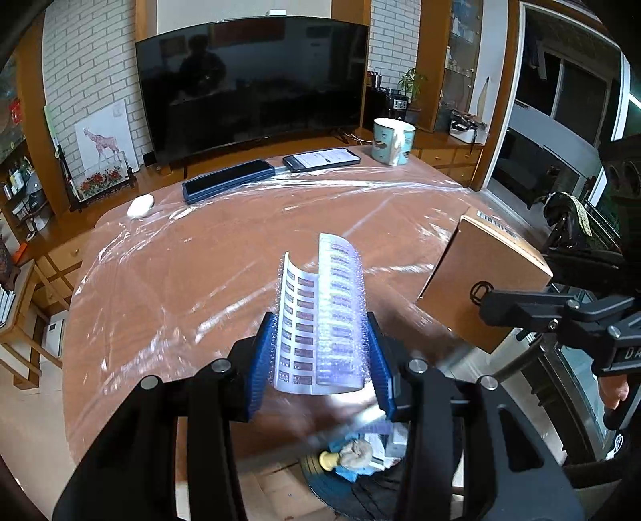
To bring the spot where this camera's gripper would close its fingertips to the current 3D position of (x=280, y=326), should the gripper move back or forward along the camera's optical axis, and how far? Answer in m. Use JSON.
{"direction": "back", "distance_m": 0.034}

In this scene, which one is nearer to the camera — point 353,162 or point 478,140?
point 353,162

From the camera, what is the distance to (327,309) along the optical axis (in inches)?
3.76

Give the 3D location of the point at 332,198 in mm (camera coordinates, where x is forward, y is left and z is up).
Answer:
(357, -21, 93)

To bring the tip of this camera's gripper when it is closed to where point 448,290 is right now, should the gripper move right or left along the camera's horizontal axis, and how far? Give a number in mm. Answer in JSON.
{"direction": "right", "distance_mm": 67}

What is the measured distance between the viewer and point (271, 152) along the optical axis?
1228 mm

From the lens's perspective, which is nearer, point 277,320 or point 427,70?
point 277,320

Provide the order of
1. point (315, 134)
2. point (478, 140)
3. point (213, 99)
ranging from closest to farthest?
point (213, 99)
point (315, 134)
point (478, 140)

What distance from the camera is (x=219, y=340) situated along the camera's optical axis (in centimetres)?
20.0

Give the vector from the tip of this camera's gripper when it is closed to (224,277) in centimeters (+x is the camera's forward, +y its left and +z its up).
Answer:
(11.9, 9.9, 1.8)

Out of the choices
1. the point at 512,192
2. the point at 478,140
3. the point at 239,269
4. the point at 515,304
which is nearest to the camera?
the point at 515,304

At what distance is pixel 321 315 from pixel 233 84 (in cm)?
129.5

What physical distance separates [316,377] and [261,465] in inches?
4.34

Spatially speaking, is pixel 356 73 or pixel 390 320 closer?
pixel 390 320

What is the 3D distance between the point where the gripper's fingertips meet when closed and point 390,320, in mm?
115

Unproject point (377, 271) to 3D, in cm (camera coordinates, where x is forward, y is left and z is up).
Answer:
(26.2, -6.5, -1.1)

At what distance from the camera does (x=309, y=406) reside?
0.16m

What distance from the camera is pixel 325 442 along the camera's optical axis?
5.46 inches

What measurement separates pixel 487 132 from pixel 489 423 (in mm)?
2582

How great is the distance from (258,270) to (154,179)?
1.25 metres

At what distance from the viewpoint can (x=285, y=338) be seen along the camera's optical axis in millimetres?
93

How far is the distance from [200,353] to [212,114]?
1.22 meters

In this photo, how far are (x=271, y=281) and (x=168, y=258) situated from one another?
0.14 meters

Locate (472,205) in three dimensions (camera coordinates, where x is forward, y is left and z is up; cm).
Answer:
(37.4, -28.0, 10.2)

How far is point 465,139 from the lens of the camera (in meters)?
1.68

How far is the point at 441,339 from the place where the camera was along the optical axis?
0.672 feet

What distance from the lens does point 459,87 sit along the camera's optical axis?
1.64 m
